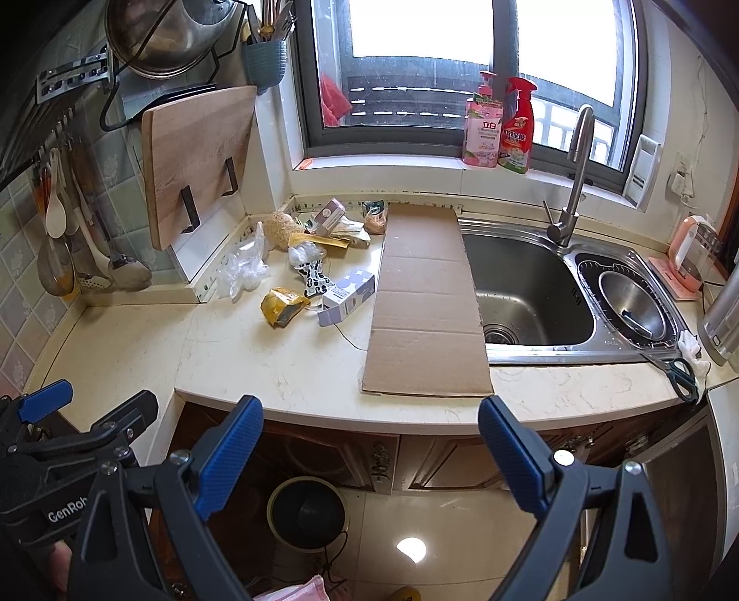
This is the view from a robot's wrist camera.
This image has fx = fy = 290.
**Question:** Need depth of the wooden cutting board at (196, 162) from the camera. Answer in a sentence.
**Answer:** The wooden cutting board at (196, 162) sits about 33.3 cm away.

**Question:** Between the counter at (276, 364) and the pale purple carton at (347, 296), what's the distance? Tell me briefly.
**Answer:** 13.8 cm

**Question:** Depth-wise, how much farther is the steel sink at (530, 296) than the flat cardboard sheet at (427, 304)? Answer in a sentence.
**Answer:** That's about 22.9 cm.

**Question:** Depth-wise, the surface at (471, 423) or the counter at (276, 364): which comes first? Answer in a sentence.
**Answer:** The surface at (471, 423) is in front.

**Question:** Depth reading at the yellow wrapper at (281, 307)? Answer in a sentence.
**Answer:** That's 39.0 cm.

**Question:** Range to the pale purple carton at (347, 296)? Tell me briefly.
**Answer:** Looks like 40.2 cm.

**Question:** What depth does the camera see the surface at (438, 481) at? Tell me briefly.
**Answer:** Roughly 65.5 cm from the viewpoint.

